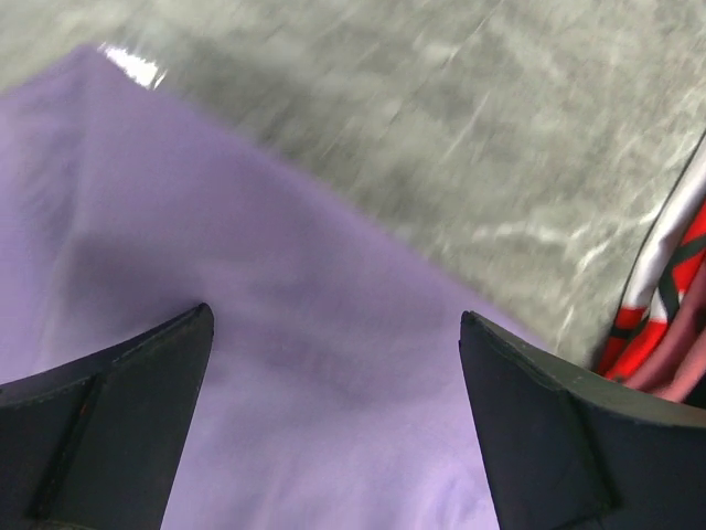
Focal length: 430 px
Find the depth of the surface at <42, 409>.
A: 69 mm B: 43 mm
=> A
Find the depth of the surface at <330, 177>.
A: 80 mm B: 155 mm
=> B
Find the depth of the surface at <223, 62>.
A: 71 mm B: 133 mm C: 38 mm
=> B
